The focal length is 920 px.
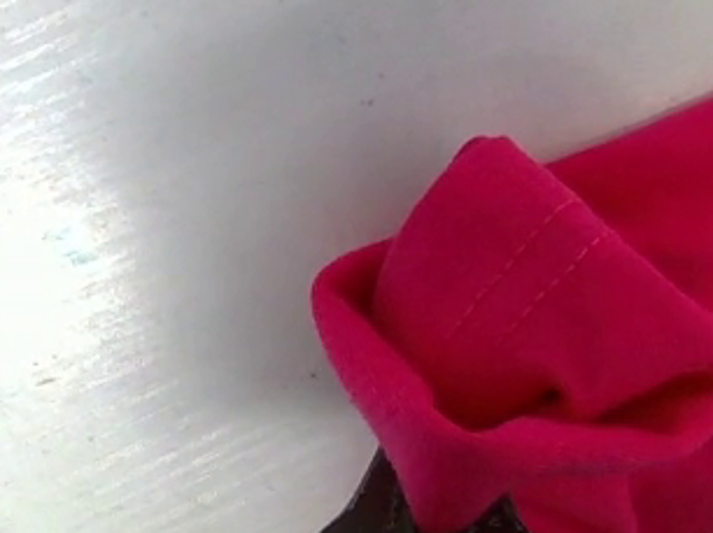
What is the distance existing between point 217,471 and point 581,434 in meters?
0.067

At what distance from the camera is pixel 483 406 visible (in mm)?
122

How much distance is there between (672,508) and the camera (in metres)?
0.170

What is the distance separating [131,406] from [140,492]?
0.059ft

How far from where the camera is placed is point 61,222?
13.2 cm

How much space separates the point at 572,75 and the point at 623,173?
0.018 m

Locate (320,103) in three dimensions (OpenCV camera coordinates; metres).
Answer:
(-0.004, -0.022, 0.129)

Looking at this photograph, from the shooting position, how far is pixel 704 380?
121mm

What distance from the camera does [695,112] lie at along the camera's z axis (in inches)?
5.39

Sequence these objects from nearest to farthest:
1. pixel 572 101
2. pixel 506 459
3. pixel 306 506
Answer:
pixel 506 459, pixel 572 101, pixel 306 506

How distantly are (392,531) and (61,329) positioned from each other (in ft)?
0.210

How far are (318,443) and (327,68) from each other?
64mm

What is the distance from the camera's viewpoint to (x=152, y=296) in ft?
0.458

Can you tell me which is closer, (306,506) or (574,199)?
(574,199)

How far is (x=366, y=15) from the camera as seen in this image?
125 mm

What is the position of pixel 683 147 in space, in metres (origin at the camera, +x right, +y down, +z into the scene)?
(0.051, -0.018, 0.138)

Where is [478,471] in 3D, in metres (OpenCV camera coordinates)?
(0.016, 0.026, 0.114)

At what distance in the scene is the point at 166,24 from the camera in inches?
4.81

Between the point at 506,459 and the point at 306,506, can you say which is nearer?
the point at 506,459

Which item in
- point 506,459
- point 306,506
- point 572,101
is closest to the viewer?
point 506,459

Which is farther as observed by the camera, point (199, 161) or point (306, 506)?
point (306, 506)

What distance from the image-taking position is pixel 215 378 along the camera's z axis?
5.81 inches

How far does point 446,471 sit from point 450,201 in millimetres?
37
